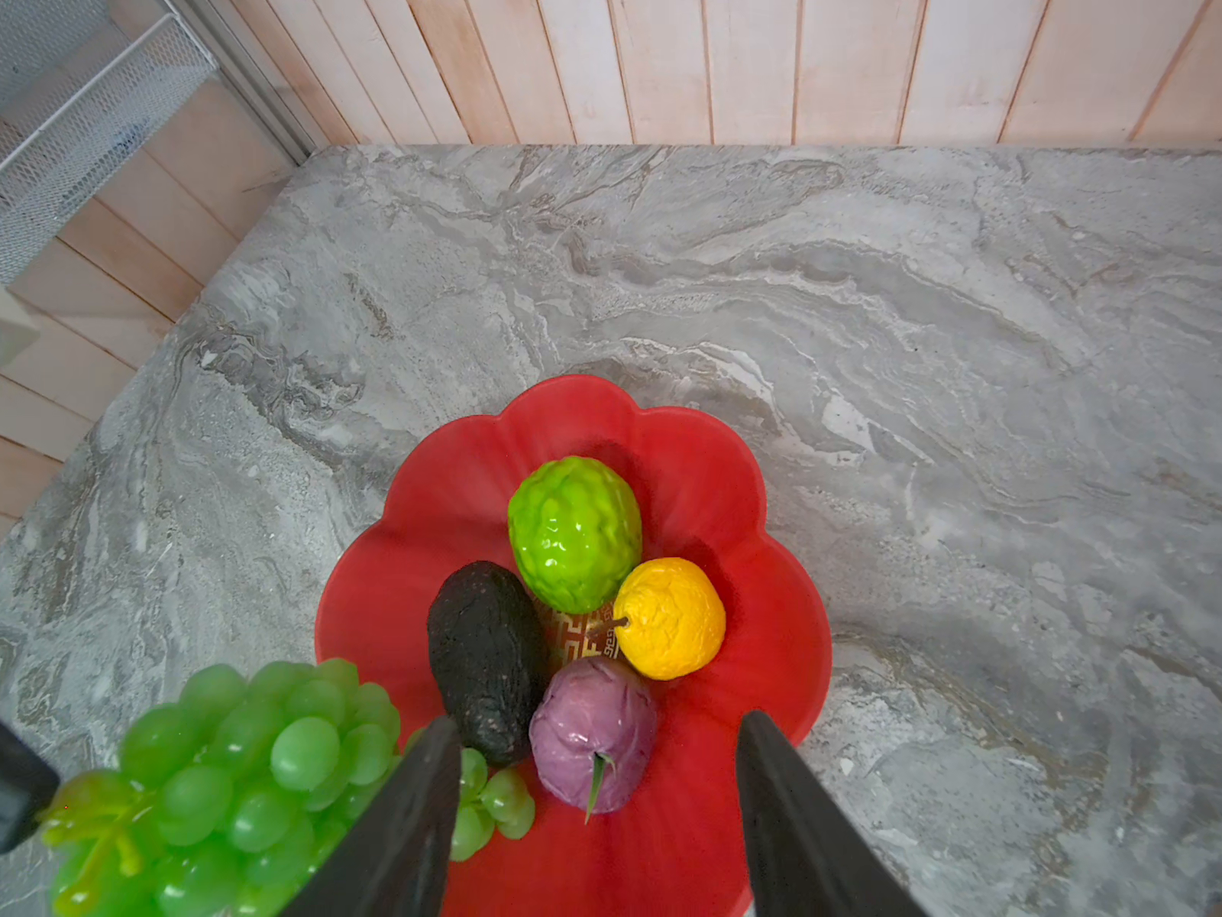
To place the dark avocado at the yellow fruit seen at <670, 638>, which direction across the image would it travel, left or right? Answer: right
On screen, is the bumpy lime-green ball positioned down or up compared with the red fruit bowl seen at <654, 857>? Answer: up
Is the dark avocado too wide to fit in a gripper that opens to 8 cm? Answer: no
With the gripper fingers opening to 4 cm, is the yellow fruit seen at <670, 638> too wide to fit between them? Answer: yes
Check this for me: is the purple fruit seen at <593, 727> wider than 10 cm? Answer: no
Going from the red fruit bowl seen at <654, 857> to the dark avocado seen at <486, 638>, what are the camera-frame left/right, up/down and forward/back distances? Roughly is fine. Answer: left 8 cm; up 7 cm; forward 4 cm
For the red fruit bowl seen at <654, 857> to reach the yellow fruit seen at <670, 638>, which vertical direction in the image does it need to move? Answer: up
